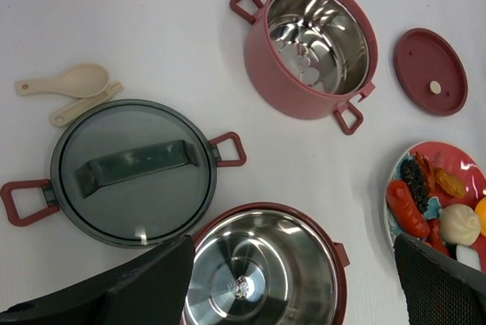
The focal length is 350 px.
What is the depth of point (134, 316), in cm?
9.7
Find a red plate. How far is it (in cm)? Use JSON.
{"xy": [447, 157], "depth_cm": 49.4}
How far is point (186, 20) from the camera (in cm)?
38.5
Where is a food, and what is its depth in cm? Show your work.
Position in the image: (403, 208)
Edges: (395, 216), (415, 205)
Size in pixels = √((415 - 395)² + (216 - 205)²) = 23 px
Real size ≈ 2.7 cm
Distance from the camera = focal length × real size / size in pixels = 350 × 2.7 / 23 = 41.1 cm
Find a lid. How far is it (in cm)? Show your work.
Position in the image: (429, 69)
Edges: (410, 30), (451, 114)
Size in pixels = √((451 - 410)² + (114 - 30)²) = 93 px
Real size ≈ 14.2 cm
Distance from the camera = focal length × real size / size in pixels = 350 × 14.2 / 93 = 53.4 cm
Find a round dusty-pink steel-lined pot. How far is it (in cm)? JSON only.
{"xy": [277, 85], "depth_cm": 37.7}
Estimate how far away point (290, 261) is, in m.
0.346
